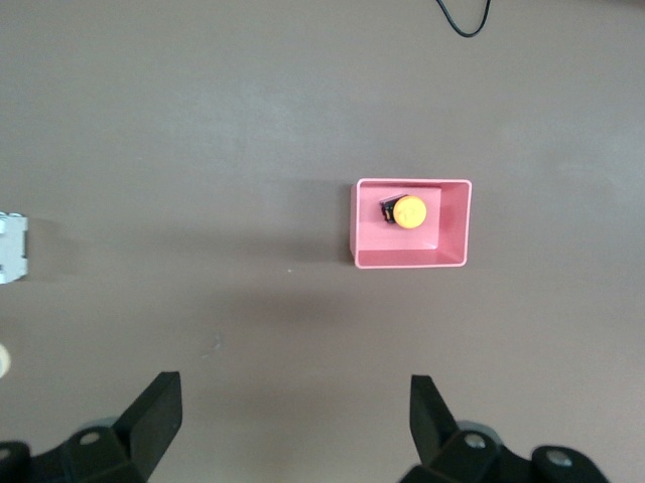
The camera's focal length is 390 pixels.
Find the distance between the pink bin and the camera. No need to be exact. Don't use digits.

fifty-five centimetres

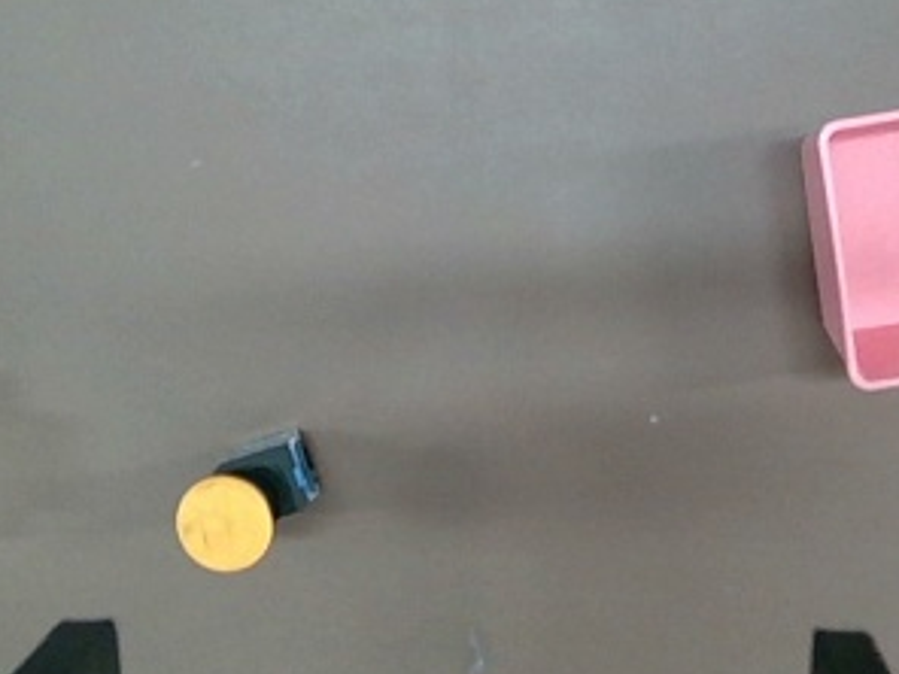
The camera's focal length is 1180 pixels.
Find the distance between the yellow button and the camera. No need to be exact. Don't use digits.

forty-six centimetres

